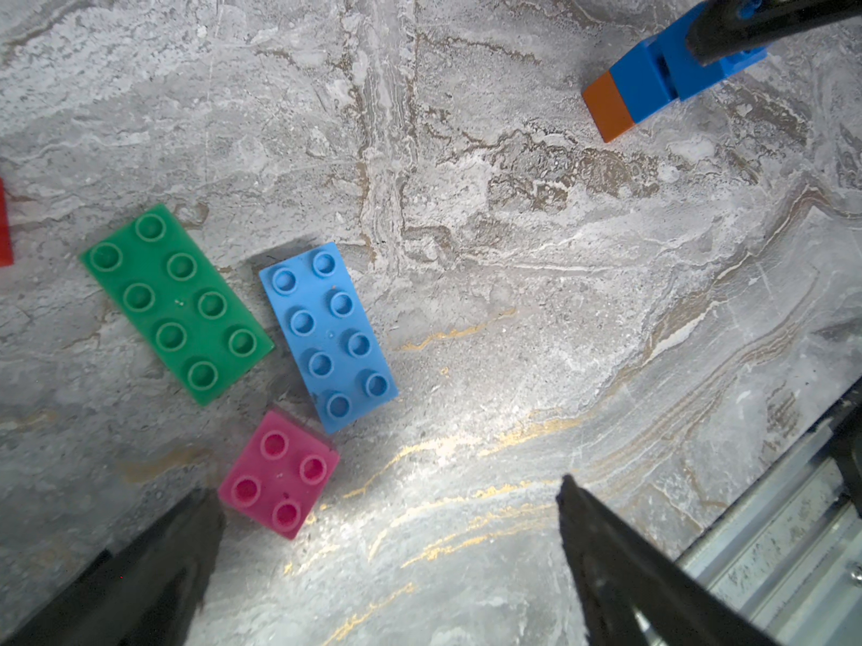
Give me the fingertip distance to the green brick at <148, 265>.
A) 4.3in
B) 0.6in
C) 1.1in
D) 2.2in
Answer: A
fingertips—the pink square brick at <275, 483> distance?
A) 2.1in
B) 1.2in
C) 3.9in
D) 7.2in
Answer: A
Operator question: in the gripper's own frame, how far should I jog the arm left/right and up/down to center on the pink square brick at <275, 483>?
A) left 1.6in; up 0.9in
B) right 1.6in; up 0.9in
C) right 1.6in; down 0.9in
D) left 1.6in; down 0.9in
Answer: D
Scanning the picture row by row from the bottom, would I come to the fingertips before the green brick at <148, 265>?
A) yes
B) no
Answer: A
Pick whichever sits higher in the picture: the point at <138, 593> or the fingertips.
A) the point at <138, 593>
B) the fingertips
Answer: B
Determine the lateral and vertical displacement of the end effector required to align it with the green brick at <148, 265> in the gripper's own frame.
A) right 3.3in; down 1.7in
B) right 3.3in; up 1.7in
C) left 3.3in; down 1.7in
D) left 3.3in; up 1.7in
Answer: D
